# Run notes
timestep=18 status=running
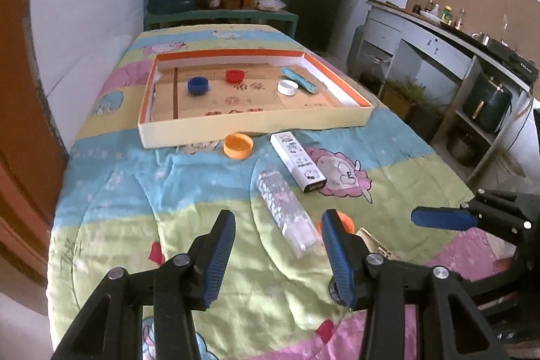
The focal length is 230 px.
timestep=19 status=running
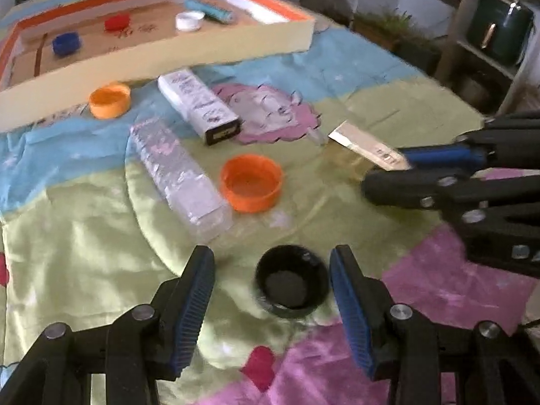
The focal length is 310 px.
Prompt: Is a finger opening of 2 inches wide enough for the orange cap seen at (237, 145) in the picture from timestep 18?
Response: yes

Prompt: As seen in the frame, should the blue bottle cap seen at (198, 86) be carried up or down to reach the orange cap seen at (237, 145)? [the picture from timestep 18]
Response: down

